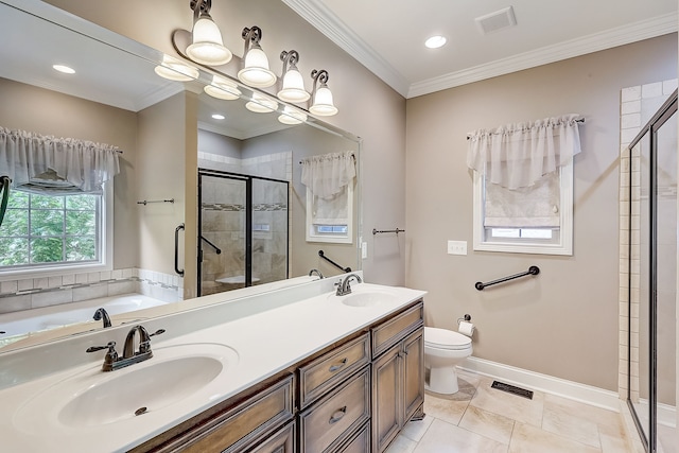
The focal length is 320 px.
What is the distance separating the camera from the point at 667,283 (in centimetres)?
171

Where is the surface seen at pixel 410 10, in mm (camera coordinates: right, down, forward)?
(440, -1350, 1980)

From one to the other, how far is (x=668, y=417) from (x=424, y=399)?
130 cm

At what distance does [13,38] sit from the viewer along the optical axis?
97 centimetres

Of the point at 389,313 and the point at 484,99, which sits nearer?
the point at 389,313

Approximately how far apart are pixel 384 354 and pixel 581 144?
6.90ft

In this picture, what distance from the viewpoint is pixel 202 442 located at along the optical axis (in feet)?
2.71

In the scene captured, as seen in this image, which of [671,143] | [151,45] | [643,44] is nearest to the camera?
[151,45]

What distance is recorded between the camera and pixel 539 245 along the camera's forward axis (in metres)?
2.49

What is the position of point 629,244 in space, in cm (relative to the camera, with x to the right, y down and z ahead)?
(198, 12, 217)

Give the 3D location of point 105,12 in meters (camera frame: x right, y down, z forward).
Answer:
(-0.84, -0.77, 1.14)

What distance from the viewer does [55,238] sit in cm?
109

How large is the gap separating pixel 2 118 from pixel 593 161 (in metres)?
3.14

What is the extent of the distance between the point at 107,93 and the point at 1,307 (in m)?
0.79

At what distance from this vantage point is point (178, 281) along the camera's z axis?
1.40 metres

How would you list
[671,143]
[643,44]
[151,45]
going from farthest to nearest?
[643,44], [671,143], [151,45]

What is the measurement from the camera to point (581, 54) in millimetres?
2322

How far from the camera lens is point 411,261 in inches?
121

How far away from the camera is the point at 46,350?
1.00 m

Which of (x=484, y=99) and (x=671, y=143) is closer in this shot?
(x=671, y=143)

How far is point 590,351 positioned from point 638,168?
1329mm

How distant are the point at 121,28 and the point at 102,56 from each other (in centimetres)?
13

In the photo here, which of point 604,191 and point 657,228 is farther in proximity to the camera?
point 604,191
